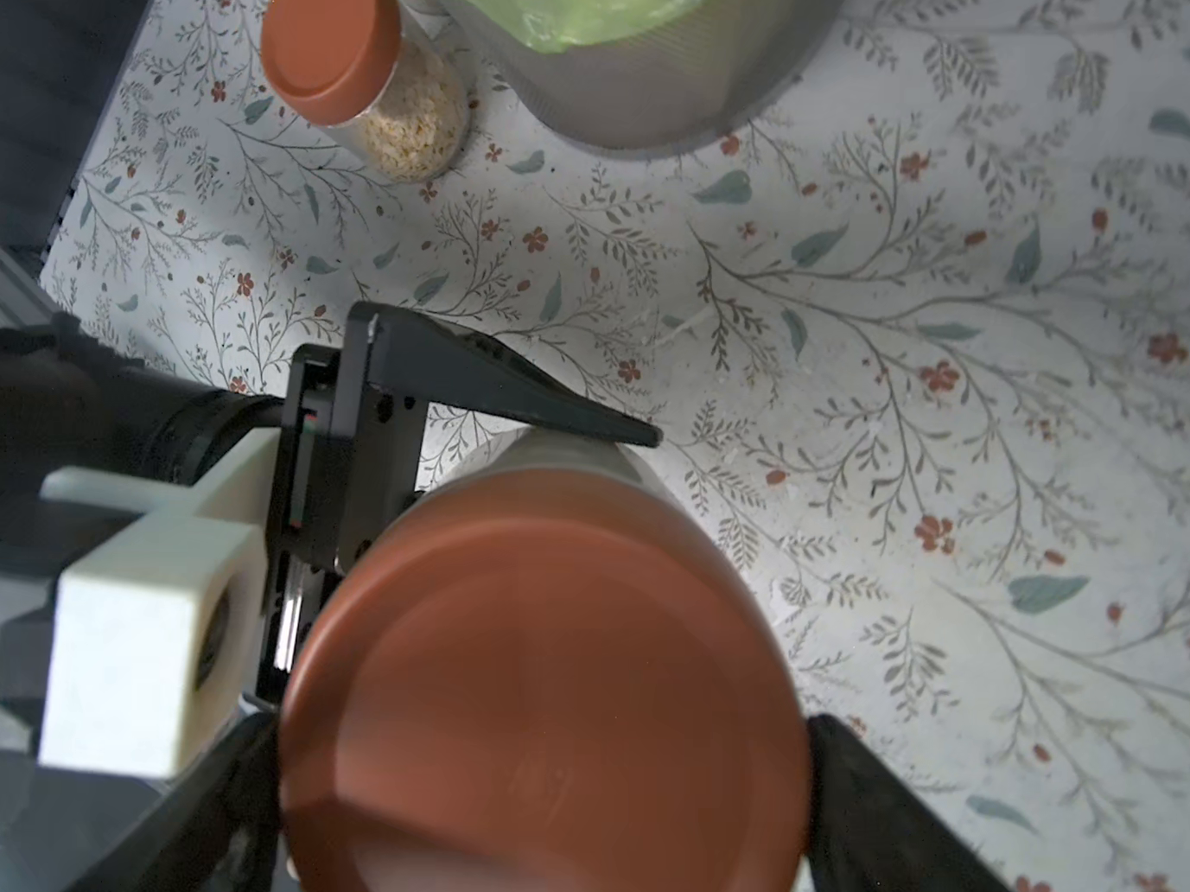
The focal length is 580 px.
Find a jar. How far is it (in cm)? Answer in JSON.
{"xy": [358, 69], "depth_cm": 31.0}
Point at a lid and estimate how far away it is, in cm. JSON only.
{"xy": [334, 11], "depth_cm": 31.5}
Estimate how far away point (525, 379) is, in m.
0.16
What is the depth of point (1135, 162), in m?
0.28
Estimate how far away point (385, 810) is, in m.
0.09
